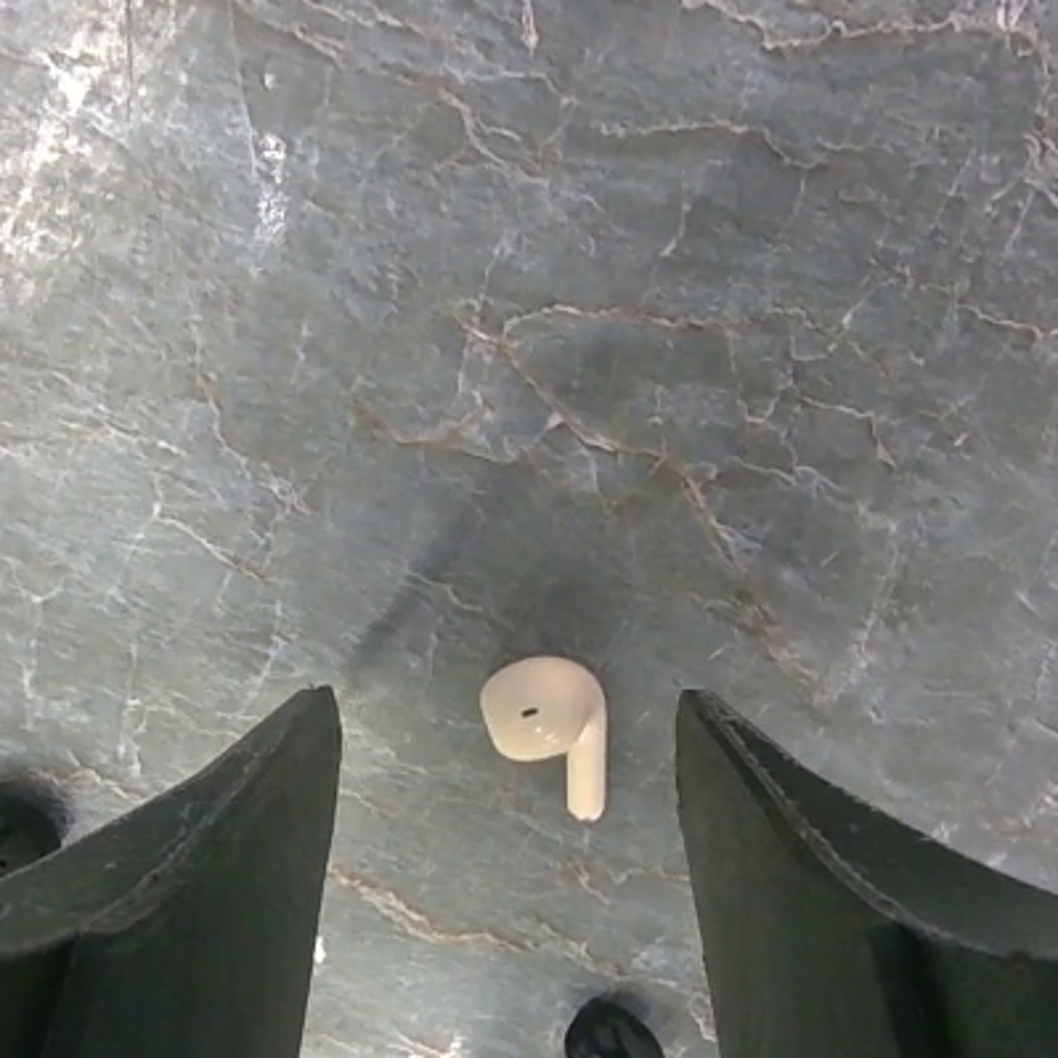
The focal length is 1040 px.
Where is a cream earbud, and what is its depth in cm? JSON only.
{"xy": [544, 706], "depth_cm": 15.4}
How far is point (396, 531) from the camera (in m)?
0.154
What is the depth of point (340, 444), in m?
0.148
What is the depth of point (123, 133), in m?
0.132
